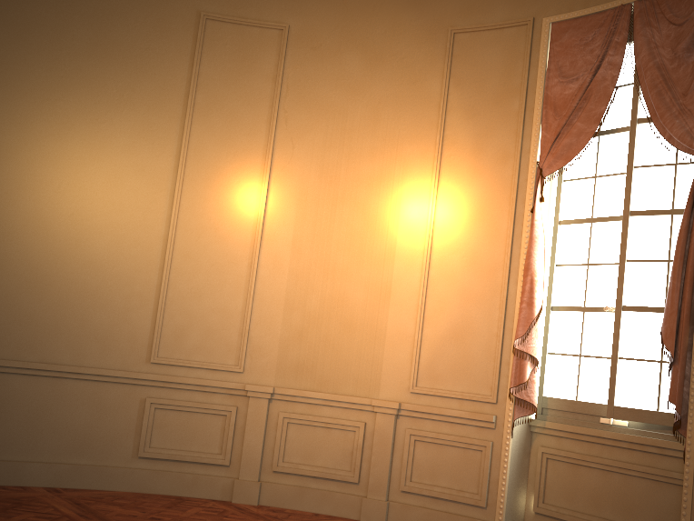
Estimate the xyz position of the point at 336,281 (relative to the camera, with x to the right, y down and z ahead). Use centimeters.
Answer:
(-8, 16, 627)

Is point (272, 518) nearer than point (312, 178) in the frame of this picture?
Yes

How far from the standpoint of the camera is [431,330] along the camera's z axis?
5914 mm

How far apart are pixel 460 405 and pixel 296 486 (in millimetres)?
1416

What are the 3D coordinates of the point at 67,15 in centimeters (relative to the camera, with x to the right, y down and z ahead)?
(-212, -186, 637)

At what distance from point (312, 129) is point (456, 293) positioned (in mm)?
1793

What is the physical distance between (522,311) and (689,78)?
1802 mm

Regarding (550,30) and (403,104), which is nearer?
(550,30)

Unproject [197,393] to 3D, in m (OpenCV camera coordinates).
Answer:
(-1.14, 1.02, 6.30)

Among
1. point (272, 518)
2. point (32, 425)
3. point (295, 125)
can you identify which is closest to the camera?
point (272, 518)

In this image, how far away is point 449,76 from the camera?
6.17 m

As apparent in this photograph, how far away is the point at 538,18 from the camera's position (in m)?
5.84

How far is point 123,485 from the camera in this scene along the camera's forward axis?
616 cm

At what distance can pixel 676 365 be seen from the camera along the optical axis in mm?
4465

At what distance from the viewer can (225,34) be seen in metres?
6.64

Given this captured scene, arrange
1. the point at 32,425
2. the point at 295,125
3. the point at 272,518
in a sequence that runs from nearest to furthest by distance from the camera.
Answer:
the point at 272,518, the point at 32,425, the point at 295,125

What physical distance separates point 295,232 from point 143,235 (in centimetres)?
116

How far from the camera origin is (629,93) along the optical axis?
542 cm

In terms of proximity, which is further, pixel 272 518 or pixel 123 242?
pixel 123 242

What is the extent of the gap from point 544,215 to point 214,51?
9.72 feet

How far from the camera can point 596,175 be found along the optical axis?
18.1ft

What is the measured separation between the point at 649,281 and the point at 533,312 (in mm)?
782

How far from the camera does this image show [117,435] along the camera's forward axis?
20.4 ft
